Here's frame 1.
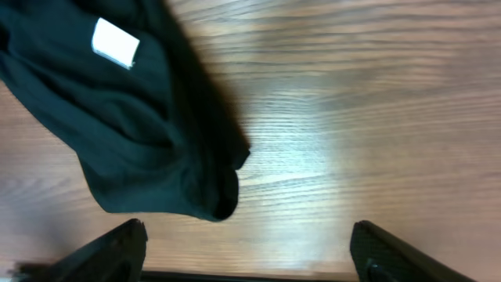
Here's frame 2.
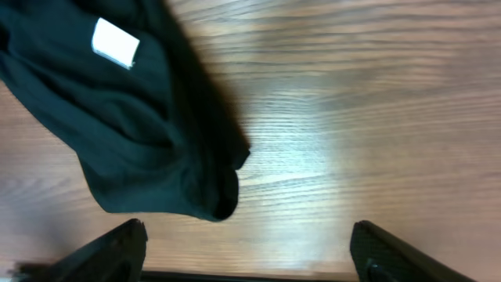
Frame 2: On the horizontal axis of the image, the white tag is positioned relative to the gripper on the left.
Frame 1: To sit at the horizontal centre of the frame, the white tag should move right.
